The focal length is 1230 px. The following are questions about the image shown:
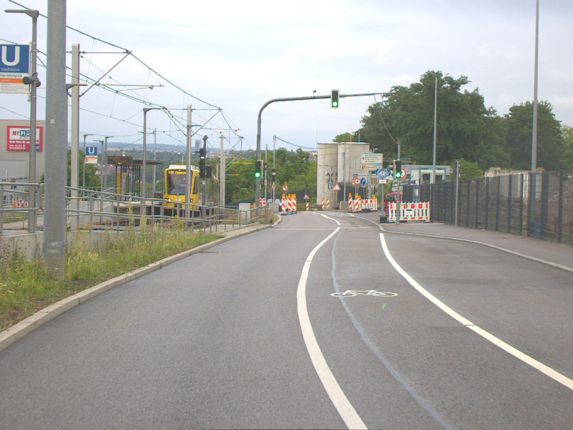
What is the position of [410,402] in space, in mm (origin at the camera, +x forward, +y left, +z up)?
(8908, -903, -1353)

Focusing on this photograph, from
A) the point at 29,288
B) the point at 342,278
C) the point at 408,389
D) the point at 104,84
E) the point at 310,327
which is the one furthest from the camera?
the point at 104,84

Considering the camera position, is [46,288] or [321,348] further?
[46,288]

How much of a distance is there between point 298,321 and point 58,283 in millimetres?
4542

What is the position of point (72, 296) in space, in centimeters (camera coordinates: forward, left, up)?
(1668, 291, -110)

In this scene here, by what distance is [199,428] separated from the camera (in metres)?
8.11

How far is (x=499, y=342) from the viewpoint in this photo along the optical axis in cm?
1243

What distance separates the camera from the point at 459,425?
808cm

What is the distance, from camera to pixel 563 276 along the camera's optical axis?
21.9 metres

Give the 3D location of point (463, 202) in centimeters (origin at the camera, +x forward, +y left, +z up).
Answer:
(6532, -940, 63)

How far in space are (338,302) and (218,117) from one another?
208 feet

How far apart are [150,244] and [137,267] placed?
431cm

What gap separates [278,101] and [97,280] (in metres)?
45.5

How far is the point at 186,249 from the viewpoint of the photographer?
3027 cm

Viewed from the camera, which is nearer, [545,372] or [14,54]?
[545,372]

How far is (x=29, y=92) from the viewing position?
2279 cm

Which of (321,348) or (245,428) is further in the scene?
(321,348)

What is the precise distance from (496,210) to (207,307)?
34.2 metres

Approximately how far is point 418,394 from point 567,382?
131 cm

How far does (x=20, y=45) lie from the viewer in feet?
74.8

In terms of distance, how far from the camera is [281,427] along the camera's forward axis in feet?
26.3

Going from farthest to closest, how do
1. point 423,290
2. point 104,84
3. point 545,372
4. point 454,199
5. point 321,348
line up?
point 454,199 > point 104,84 > point 423,290 > point 321,348 > point 545,372

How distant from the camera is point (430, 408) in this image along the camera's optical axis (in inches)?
342
